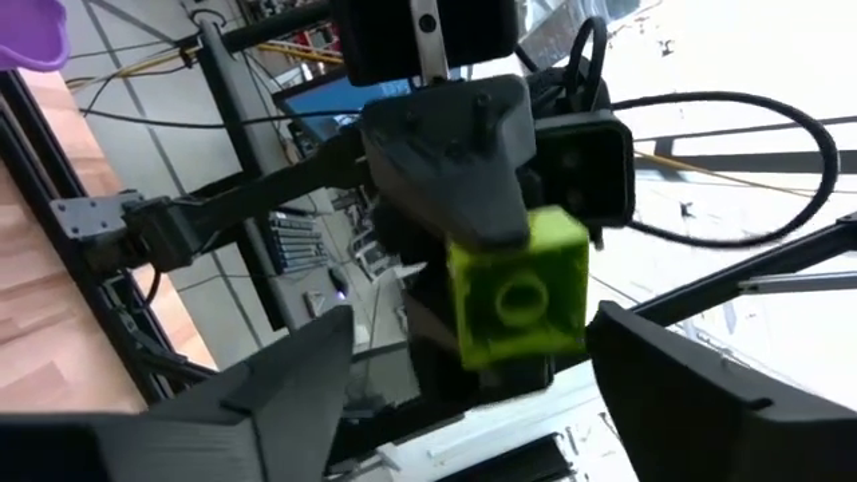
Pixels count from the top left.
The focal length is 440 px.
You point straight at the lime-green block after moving 0.4 inches to the right and 0.5 inches up.
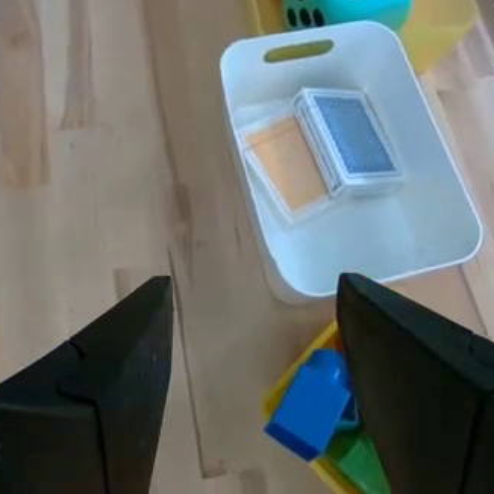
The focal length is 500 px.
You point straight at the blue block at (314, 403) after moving 1.7 inches to the right and 5.3 inches down.
